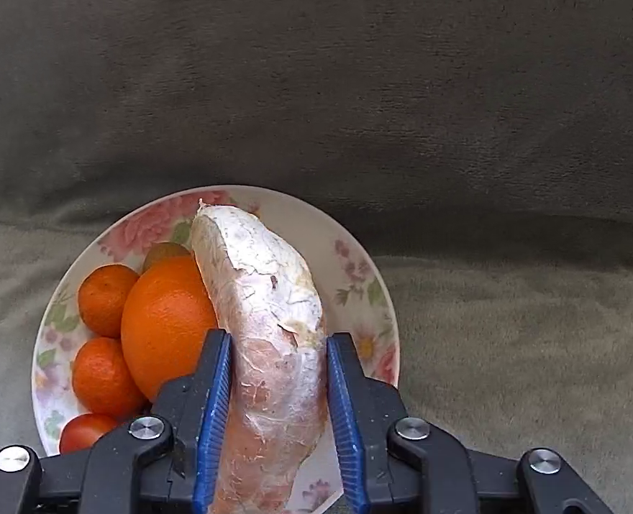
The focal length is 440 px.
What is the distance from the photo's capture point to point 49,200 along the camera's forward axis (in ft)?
0.937

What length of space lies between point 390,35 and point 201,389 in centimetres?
12.9

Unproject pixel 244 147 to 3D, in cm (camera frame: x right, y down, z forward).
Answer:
(-3.4, -5.3, 20.7)

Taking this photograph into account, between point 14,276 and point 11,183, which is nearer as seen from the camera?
point 14,276

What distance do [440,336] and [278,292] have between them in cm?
12.0

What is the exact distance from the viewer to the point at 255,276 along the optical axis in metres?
0.113

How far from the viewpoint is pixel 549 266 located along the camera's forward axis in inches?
8.66

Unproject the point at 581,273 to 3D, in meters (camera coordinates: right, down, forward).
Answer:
(0.148, 0.011, 0.215)

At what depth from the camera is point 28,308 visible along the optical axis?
0.779ft

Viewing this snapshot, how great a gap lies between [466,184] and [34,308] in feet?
0.848

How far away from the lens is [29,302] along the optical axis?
24.0 cm

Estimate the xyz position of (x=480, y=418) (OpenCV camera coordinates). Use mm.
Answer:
(76, 74, 184)

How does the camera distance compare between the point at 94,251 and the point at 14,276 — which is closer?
the point at 94,251

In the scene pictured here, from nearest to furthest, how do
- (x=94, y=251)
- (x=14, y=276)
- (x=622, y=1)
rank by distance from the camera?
(x=622, y=1) < (x=94, y=251) < (x=14, y=276)

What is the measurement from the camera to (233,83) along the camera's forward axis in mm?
174

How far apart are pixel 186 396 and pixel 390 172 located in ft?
0.481

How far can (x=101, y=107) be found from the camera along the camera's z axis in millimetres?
197

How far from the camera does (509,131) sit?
0.547ft

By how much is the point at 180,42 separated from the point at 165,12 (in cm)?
1.5

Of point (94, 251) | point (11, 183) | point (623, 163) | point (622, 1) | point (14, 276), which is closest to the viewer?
point (622, 1)

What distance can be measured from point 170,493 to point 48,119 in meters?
0.226

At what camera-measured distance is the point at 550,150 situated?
0.553ft

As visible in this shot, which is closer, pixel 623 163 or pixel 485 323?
pixel 623 163
